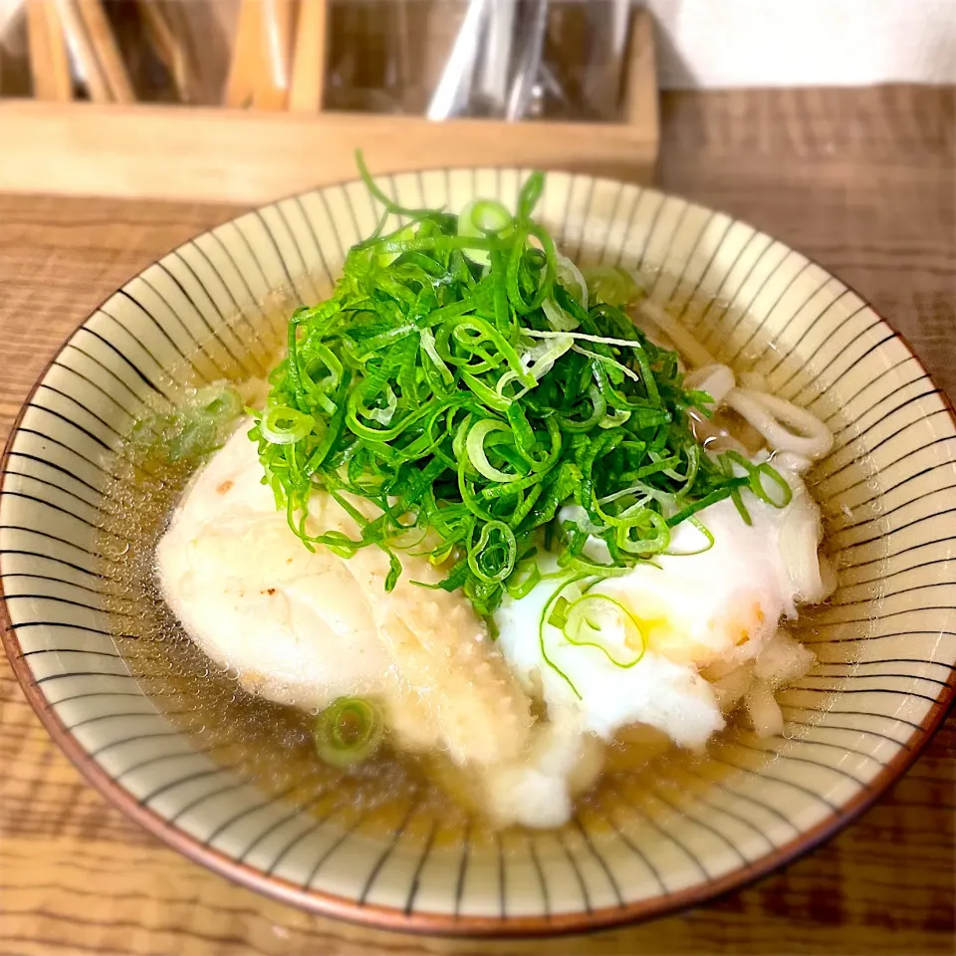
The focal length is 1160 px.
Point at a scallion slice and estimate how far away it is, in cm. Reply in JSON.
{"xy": [348, 732], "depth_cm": 23.5}
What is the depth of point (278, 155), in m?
0.32
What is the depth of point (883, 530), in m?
0.24
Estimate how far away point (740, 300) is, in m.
0.27
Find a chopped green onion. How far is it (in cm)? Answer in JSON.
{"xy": [487, 406], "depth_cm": 22.0}
